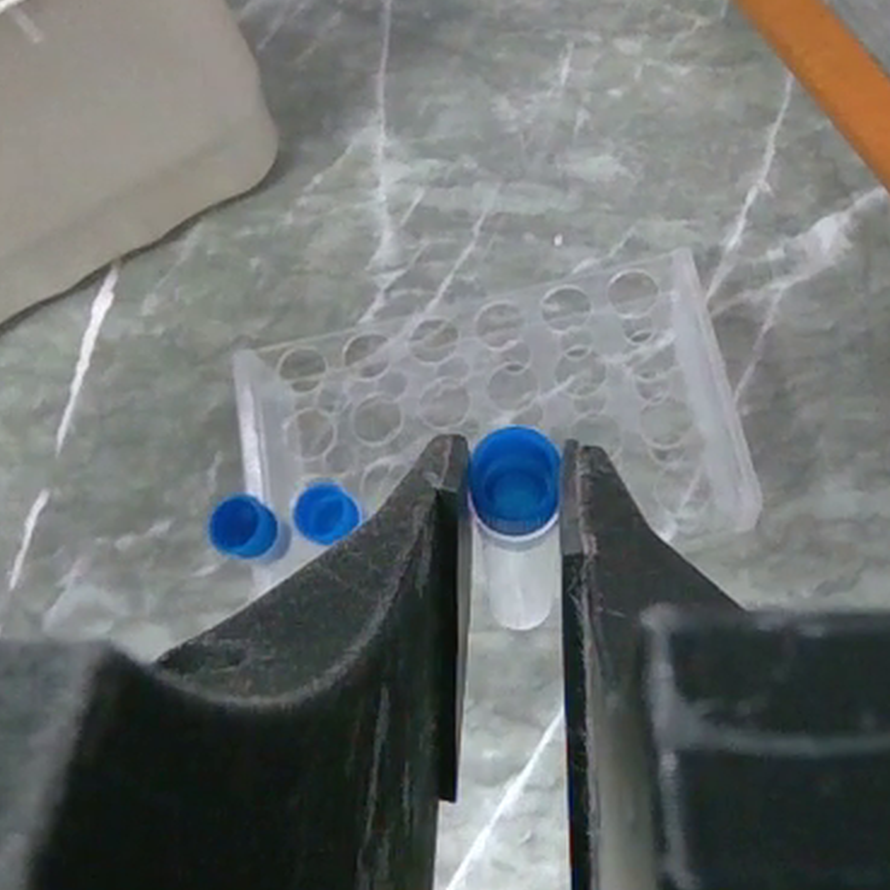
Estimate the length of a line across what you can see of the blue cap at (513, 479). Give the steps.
Physical size ≈ 1.5 cm
Opposite edges: (513, 428), (513, 534)
Size in the image = 534 − 428 = 106 px
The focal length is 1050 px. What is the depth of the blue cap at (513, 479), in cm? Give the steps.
Distance = focal length × physical size / size in the image = 1050 × 1.5 / 106 = 14.9 cm
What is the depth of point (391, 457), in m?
0.315
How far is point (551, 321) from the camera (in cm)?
32.5
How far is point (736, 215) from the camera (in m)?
0.332
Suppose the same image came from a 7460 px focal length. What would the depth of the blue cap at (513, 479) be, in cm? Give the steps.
Distance = focal length × physical size / size in the image = 7460 × 1.5 / 106 = 105.6 cm
